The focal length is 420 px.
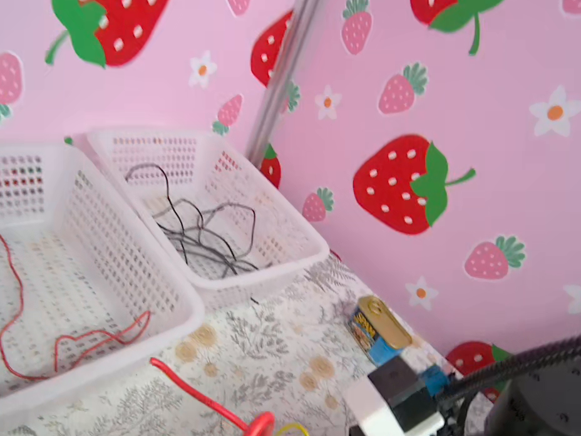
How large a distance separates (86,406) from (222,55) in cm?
63.1

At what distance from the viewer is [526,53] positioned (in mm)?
690

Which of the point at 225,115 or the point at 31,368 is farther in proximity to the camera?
the point at 225,115

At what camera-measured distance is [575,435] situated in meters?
0.248

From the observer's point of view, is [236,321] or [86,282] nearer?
[86,282]

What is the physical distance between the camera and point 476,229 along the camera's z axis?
75.4cm

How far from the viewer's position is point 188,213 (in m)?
0.749

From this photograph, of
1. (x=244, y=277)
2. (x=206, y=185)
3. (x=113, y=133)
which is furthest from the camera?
(x=206, y=185)

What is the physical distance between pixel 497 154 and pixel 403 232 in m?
0.198

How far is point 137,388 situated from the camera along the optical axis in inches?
17.75

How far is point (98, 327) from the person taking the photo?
0.485 metres

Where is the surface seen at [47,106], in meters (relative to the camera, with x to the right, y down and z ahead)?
(-0.369, -0.154, 0.629)

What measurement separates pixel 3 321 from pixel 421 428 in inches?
17.63

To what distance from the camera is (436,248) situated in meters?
0.802

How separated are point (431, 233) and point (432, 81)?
0.242m

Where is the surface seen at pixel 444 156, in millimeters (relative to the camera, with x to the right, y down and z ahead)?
(258, -90, 775)

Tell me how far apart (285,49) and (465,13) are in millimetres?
346

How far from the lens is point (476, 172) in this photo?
747mm

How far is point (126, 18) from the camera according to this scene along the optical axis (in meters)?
0.656

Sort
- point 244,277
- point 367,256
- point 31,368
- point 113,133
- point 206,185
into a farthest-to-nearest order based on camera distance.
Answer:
point 367,256, point 206,185, point 113,133, point 244,277, point 31,368

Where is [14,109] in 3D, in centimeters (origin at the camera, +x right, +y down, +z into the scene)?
(-39.9, -14.3, 59.4)

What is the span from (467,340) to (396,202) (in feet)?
0.890

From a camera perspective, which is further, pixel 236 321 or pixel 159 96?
pixel 159 96
